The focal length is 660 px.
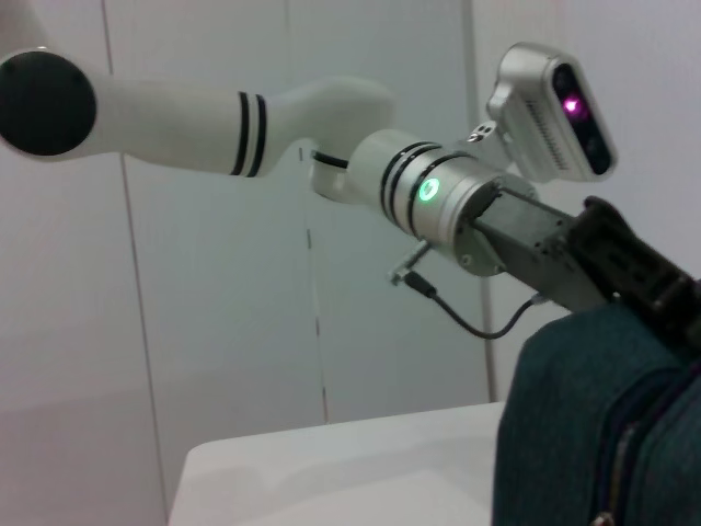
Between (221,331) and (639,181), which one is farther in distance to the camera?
(221,331)

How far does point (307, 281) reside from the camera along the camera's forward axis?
1.386m

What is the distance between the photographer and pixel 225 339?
1398 mm

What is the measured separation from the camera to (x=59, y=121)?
40.1cm

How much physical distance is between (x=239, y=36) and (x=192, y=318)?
578 mm

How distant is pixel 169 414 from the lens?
141.9 centimetres

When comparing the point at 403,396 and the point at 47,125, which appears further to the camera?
the point at 403,396

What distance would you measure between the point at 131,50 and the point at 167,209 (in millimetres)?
316

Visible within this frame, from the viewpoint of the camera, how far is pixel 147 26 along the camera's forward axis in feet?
4.298

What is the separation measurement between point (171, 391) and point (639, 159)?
1036 millimetres

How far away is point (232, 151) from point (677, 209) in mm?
504

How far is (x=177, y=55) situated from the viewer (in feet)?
4.328

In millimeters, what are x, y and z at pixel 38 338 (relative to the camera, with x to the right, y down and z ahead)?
(-660, 151, 1385)

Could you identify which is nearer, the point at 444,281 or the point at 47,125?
the point at 47,125

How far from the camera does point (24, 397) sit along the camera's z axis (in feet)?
4.583

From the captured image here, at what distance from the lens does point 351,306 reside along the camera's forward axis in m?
1.394

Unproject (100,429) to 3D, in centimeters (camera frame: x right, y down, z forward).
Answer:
(-54.3, 34.6, 141.1)
